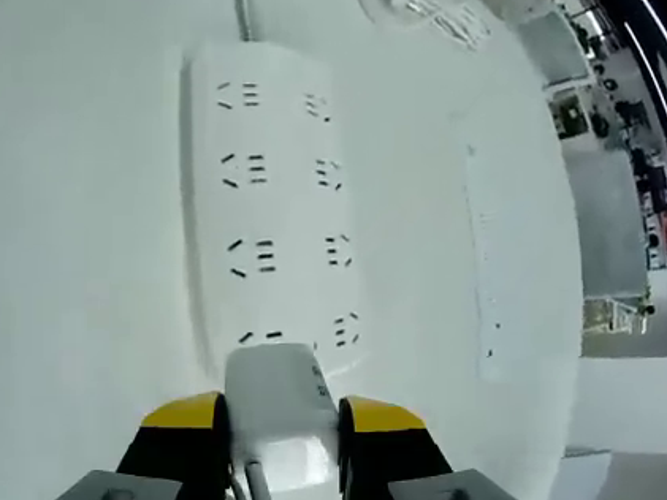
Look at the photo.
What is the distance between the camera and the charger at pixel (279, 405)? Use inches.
That's 3.7 in.
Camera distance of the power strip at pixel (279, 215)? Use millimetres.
Roughly 166 mm.
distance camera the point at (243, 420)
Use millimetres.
Around 87 mm.
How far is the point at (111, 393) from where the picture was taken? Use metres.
It's 0.130 m away.
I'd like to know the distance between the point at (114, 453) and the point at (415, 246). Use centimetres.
~25.7 cm
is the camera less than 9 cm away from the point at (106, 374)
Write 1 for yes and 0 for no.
0
